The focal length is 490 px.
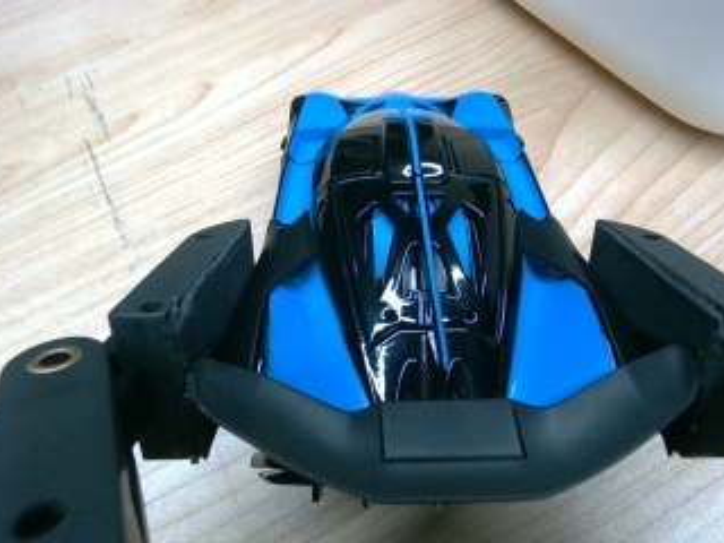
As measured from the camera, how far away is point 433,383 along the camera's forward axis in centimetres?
7.9

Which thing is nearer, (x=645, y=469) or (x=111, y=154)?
(x=645, y=469)

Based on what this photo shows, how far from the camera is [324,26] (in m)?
0.228

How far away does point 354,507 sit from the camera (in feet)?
0.390

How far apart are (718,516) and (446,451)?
9.3cm

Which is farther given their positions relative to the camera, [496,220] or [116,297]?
[116,297]

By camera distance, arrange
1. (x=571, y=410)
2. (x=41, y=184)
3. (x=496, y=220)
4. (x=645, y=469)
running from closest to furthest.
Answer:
1. (x=571, y=410)
2. (x=496, y=220)
3. (x=645, y=469)
4. (x=41, y=184)

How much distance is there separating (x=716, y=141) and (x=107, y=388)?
0.646 ft

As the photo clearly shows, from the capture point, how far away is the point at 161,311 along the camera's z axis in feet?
0.247

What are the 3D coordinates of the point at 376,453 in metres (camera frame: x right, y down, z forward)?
(0.002, 0.023, 0.061)

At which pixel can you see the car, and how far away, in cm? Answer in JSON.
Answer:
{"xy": [417, 259], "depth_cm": 8.9}

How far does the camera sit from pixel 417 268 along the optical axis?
0.290 feet

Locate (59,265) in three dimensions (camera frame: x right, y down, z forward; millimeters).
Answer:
(-100, -2, 169)

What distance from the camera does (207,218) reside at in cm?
17.3

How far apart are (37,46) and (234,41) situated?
100 millimetres

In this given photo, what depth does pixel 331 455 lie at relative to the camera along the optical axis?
6.3 centimetres

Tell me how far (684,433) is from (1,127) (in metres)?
0.260

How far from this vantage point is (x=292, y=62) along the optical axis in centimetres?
21.5

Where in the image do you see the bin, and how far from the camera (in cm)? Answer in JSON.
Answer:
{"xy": [707, 55], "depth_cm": 15.0}
